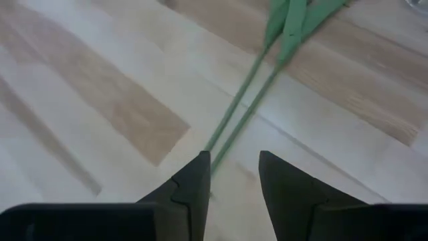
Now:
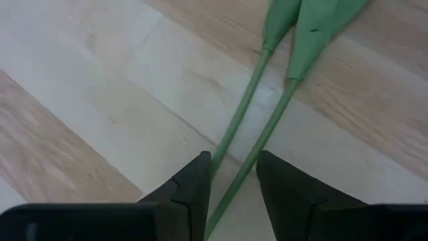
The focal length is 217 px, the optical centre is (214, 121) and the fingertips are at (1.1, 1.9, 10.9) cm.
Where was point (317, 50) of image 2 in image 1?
[294, 46]
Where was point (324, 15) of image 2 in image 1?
[296, 26]
